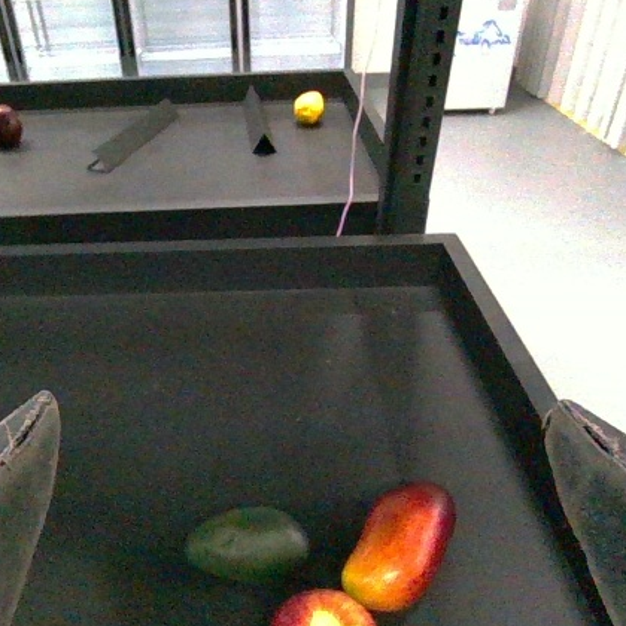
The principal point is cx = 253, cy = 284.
Along the camera's axes (x right, y up, z backward), how many m is the apple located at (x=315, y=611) from the gripper's fingertips in x, in y, and in z? Make each value positive if it lies on that axis's positive side of the fingertips.
Answer: 0.034, -0.203, -0.305
